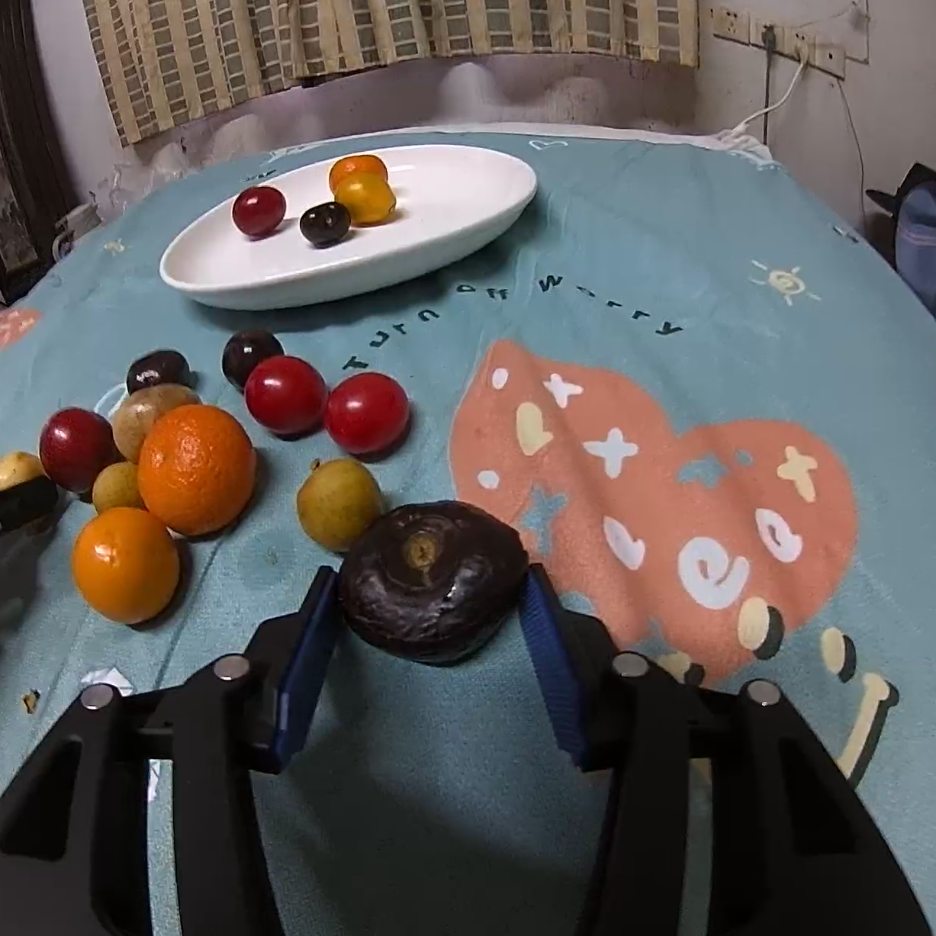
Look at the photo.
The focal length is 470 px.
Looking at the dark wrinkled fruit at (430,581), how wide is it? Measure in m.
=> about 0.044 m
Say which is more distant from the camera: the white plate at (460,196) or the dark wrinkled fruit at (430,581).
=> the white plate
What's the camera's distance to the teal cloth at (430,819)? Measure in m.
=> about 0.087 m
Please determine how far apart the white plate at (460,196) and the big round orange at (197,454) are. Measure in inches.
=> about 10.7 in
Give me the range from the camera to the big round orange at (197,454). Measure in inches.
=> about 5.4 in
